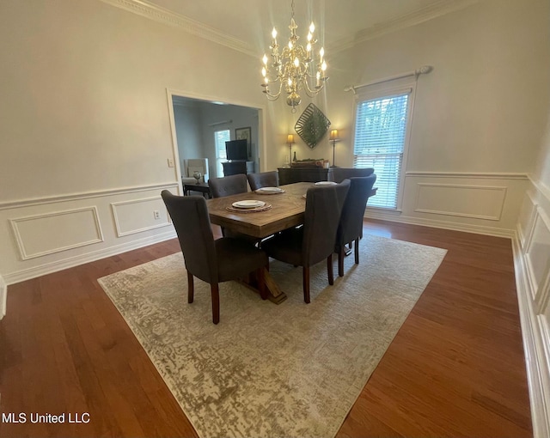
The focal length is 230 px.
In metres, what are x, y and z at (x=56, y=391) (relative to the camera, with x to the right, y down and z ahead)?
(-1.16, 0.91, 1.21)

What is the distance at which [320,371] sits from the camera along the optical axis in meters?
1.27

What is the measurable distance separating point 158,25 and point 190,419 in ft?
13.0

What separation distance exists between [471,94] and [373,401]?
3.82m

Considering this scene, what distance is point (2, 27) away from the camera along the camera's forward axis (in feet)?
6.52

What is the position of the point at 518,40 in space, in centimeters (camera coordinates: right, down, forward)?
(284, -208, 266)

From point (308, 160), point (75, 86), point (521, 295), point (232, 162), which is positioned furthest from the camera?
point (232, 162)

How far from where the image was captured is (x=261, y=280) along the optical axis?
1877 millimetres

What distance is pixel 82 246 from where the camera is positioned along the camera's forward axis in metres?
2.67

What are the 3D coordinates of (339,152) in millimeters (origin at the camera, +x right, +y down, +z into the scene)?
(1238, -1288, 4406)

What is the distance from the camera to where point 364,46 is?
3.70 m

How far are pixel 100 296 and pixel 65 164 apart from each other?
4.98 feet

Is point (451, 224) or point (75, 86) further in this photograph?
point (451, 224)

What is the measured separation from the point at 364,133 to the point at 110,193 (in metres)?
4.00

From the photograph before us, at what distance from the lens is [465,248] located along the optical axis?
2766 mm

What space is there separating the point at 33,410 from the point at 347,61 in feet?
17.1

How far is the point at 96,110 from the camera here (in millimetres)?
2553

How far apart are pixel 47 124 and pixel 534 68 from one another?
17.5 ft

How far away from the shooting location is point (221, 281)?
1572mm

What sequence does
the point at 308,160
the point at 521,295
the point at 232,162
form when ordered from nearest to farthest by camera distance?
the point at 521,295 < the point at 308,160 < the point at 232,162

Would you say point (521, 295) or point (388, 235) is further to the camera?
point (388, 235)

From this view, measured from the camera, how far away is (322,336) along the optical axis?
4.99ft

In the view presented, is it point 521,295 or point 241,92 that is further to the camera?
point 241,92
